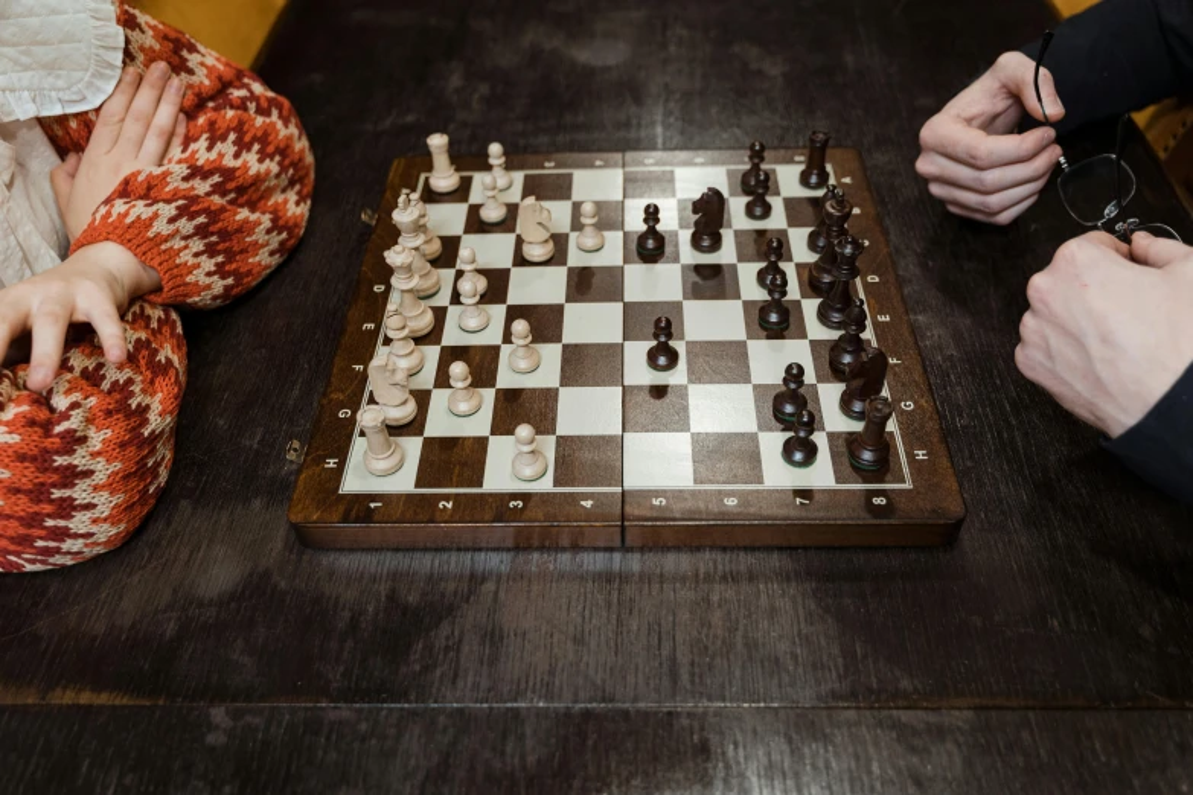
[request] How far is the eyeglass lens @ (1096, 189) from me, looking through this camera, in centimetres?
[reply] 71.7
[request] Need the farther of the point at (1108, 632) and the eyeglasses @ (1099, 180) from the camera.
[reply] eyeglasses @ (1099, 180)
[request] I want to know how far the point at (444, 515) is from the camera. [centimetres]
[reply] 56.3
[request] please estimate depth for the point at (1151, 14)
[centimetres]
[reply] 71.8
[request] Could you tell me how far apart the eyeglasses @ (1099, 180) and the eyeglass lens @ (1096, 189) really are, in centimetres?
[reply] 0.6
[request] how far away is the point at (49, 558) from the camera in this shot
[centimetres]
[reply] 55.9
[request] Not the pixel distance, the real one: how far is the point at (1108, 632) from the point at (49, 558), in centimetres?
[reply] 50.8
